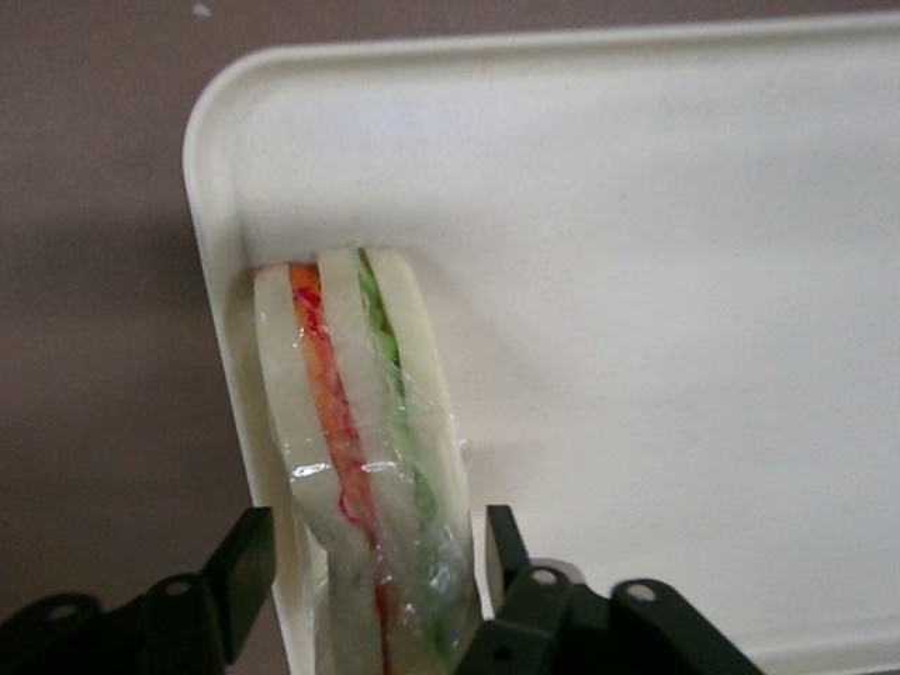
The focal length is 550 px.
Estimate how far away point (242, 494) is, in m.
0.207
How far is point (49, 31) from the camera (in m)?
0.157
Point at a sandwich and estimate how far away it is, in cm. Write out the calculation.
Location: (357, 400)
Endpoints: (292, 483), (458, 445)
Size in the image = sqrt((458 - 292)**2 + (483 - 445)**2) = 170 px
True size ~ 4.6 cm
Depth = focal length * true size / size in the image = 550 * 4.6 / 170 = 14.9 cm
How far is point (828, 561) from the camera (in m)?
0.240
